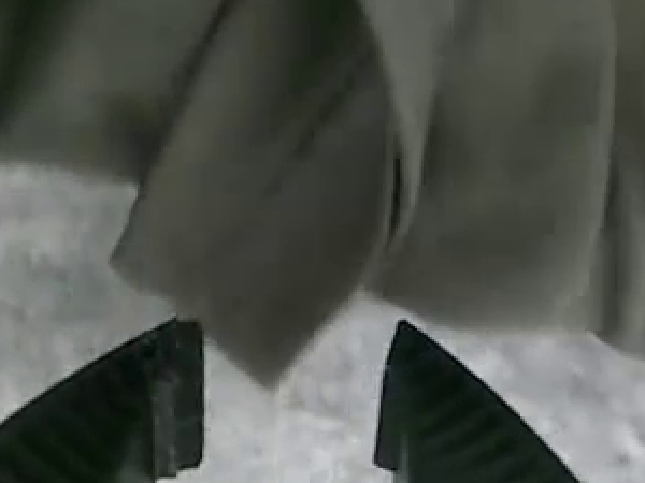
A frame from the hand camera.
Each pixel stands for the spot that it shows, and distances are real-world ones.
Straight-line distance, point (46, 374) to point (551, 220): 9.4 cm.
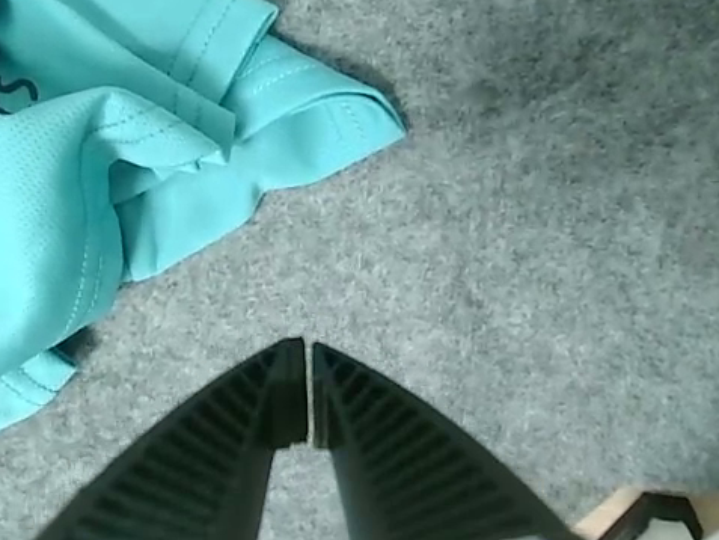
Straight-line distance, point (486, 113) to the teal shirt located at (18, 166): 11.5 cm.
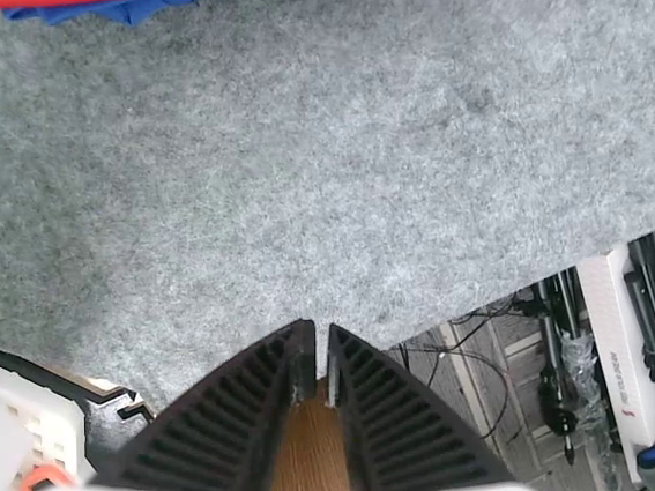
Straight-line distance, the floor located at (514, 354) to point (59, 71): 113.3 cm.
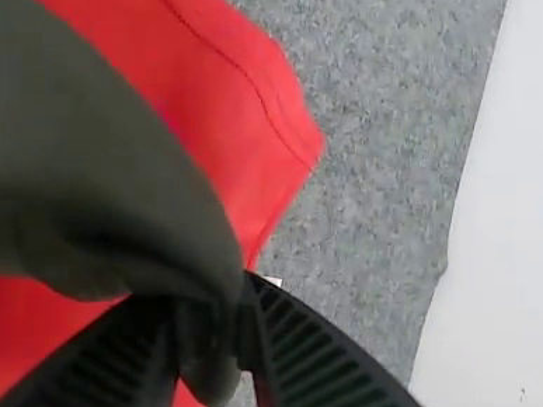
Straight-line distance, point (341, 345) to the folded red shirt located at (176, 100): 14.7 cm.
